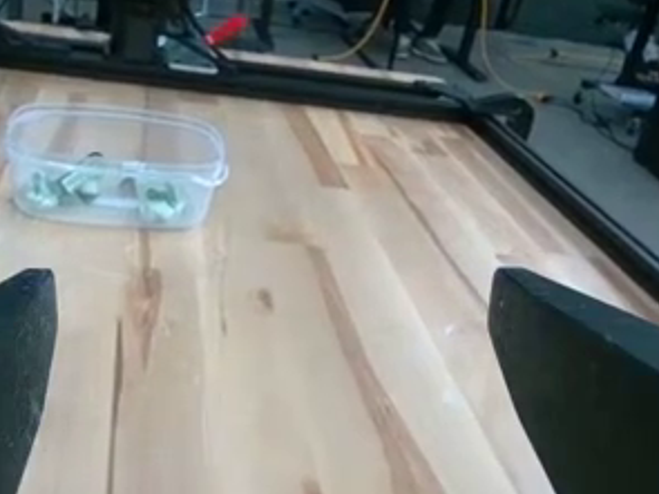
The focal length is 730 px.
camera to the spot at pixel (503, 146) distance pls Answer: roughly 74.5 cm
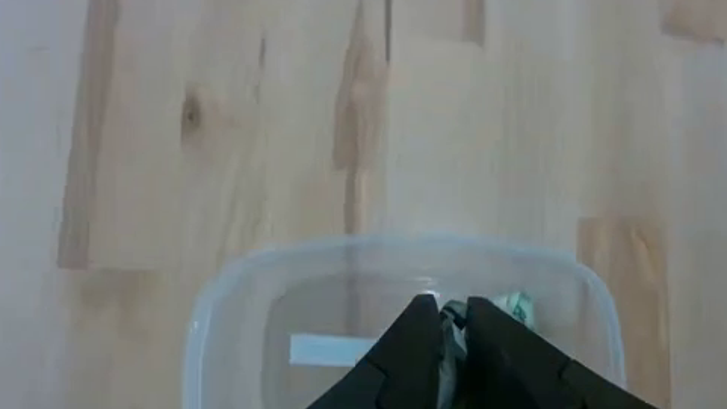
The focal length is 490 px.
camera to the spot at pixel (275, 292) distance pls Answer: roughly 22.6 cm
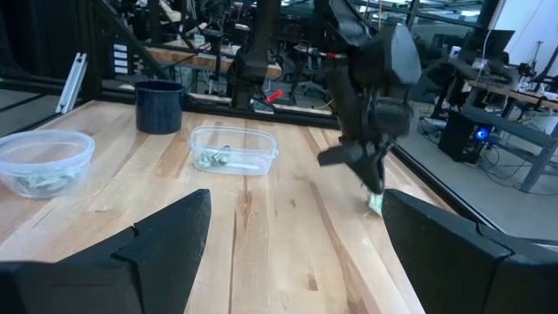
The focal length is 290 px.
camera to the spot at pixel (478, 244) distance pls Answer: roughly 6.5 cm
